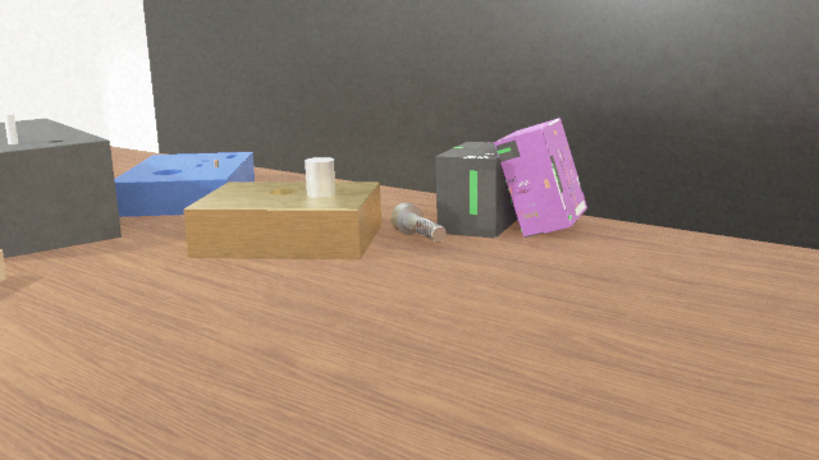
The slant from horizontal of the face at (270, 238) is 90°.
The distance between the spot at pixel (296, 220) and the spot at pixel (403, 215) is 9.1 cm.
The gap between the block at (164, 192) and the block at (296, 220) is 4.3 cm.
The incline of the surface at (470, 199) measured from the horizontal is 90°.
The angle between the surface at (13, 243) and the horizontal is 90°.
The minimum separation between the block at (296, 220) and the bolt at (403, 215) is 1.1 cm.
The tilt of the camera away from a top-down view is 75°.
